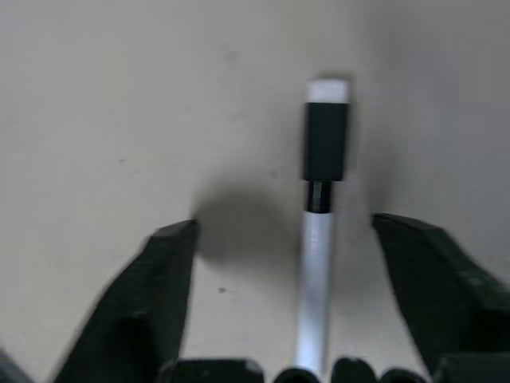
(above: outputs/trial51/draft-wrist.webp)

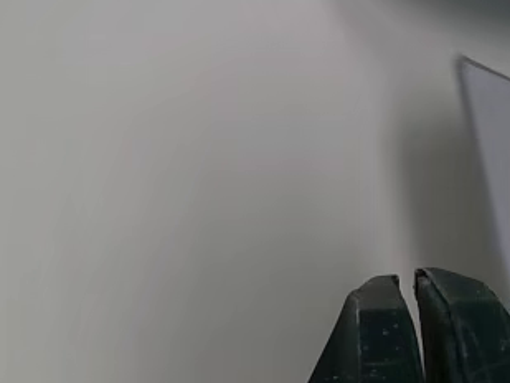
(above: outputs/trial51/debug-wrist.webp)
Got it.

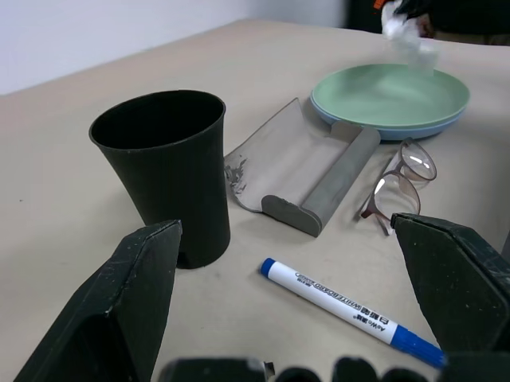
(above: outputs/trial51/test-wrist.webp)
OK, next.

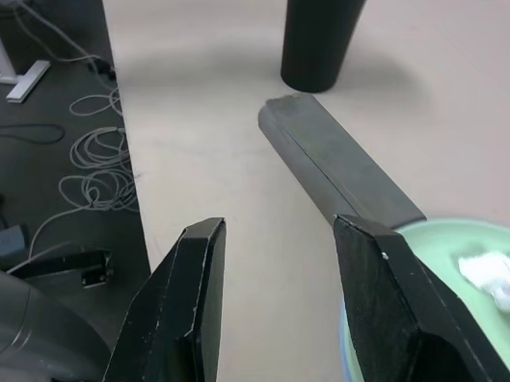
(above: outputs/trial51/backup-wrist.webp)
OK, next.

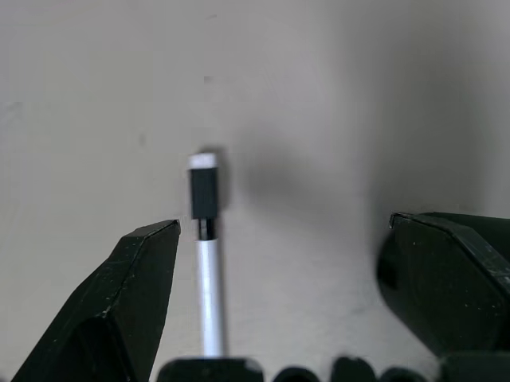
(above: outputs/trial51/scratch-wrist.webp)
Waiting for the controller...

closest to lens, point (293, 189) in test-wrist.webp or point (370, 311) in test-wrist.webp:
point (370, 311) in test-wrist.webp
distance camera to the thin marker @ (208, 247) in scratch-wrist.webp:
15cm
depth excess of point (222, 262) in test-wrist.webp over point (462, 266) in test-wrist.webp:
17cm
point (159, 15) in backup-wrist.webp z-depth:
41cm
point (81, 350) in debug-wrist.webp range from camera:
19cm
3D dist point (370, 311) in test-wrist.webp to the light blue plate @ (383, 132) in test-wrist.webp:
21cm
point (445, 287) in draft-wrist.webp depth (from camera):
7cm
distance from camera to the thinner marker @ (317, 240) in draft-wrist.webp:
10cm
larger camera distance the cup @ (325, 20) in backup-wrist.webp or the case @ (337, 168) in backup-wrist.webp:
the cup
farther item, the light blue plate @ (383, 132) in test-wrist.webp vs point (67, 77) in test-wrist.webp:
point (67, 77) in test-wrist.webp
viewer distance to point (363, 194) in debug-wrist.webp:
16cm
